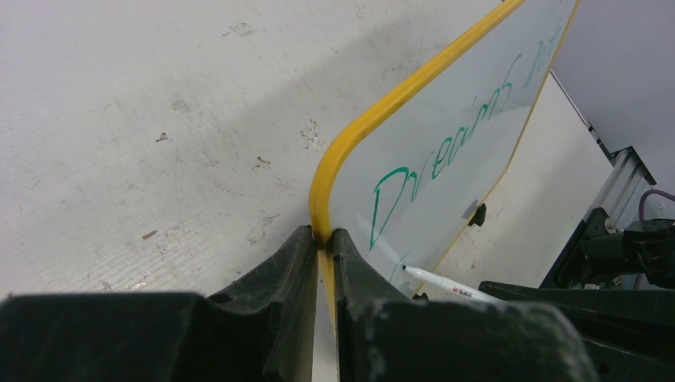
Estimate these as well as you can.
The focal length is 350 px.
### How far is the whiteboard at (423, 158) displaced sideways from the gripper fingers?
0.052 meters to the right, roughly.

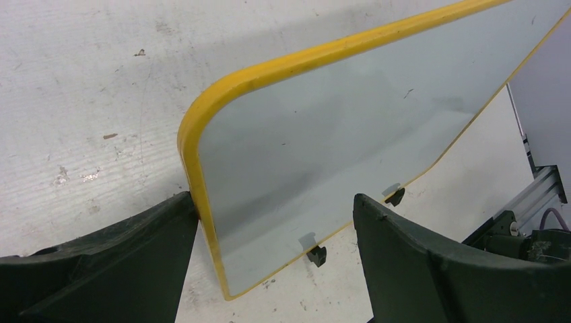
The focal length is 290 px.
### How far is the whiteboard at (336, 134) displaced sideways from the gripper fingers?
0.032 meters to the right, roughly.

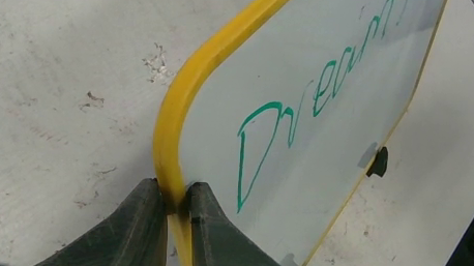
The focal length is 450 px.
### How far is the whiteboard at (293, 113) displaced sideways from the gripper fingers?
0.050 meters to the right, roughly.

